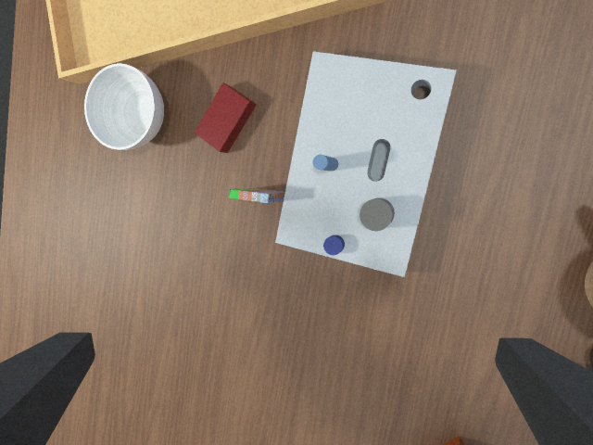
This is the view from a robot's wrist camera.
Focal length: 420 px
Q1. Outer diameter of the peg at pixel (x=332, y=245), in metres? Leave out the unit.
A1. 0.019

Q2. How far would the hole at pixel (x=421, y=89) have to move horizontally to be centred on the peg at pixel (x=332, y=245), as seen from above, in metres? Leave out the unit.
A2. 0.164

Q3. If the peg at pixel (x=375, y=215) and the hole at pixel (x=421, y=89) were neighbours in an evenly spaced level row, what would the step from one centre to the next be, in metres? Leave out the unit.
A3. 0.119

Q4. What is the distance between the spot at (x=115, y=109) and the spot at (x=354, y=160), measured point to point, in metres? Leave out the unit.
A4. 0.294

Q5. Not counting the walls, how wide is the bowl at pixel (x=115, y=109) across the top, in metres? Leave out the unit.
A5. 0.086

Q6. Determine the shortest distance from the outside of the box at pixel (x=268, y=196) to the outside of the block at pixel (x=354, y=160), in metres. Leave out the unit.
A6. 0.004

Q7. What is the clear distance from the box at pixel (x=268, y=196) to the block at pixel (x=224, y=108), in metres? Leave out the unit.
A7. 0.050

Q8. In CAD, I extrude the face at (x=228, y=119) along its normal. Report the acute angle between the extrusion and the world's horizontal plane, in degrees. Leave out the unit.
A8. 90

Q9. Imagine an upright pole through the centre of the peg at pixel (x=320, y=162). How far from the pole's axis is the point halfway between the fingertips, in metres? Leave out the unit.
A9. 0.083

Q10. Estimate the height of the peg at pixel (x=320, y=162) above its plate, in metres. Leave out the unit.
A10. 0.047

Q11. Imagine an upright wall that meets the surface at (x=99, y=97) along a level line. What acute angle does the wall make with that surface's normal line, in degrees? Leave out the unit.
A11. 75

